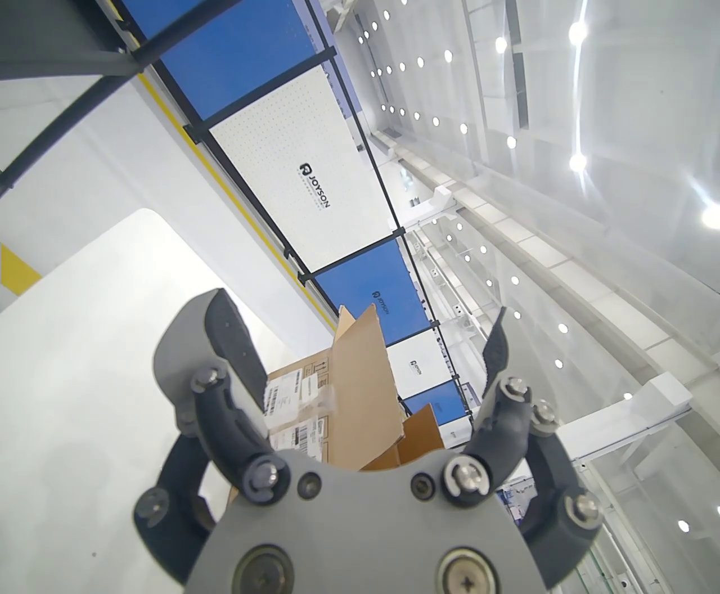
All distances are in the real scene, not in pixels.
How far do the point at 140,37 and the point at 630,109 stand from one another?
8400 millimetres

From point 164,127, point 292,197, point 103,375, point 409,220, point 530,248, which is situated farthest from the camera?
point 409,220

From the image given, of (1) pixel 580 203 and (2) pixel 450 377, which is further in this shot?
(1) pixel 580 203

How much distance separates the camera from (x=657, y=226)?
5.75m

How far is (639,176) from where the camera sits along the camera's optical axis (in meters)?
5.70

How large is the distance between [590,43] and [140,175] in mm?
8785

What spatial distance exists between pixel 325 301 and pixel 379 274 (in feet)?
2.31

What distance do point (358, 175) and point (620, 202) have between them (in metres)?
7.75

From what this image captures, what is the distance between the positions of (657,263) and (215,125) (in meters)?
9.15

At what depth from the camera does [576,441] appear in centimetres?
615.3

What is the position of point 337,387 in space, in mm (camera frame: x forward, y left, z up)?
(424, 48, -144)

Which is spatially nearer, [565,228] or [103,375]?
[103,375]

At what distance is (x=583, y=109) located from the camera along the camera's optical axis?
619.3 centimetres

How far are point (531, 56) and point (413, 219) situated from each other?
615.7cm

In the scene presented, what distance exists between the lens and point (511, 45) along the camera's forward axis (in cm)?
708.9

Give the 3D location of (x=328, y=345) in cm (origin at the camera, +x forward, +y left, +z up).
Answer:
(281.5, 40.8, -50.5)

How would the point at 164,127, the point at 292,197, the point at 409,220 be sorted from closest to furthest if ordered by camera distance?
the point at 164,127 → the point at 292,197 → the point at 409,220

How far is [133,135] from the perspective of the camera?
52.38 inches

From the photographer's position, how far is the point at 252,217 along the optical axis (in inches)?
92.29

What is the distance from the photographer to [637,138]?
5361 millimetres

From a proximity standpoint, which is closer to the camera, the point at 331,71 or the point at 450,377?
the point at 331,71

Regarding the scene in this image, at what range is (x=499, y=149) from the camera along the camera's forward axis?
9.41 metres

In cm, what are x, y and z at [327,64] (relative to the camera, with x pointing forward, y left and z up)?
(180.3, 28.7, 161.7)
